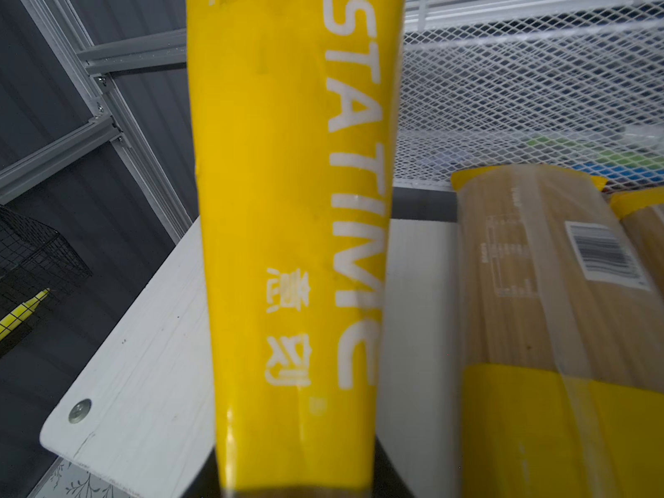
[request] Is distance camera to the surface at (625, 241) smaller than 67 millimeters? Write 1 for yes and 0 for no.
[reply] 0
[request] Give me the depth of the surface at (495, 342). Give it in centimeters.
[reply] approximately 14.0 centimeters
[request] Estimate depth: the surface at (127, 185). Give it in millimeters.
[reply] approximately 533 millimeters
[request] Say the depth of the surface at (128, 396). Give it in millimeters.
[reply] approximately 156 millimeters
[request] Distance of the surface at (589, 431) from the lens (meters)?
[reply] approximately 0.111 meters
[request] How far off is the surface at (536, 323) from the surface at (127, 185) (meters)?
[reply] approximately 0.670 meters
